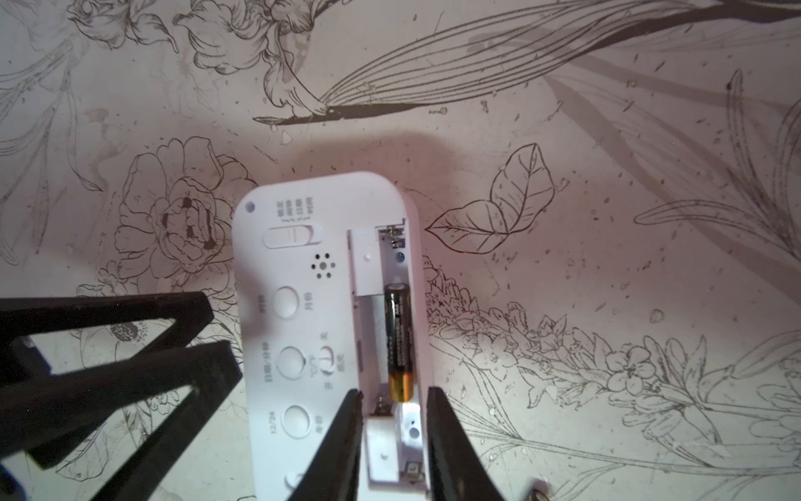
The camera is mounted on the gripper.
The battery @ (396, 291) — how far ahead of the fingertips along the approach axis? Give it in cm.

2.7

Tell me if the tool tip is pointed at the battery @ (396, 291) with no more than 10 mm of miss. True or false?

False

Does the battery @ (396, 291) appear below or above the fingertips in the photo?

Above

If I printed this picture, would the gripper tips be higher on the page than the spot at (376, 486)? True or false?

True

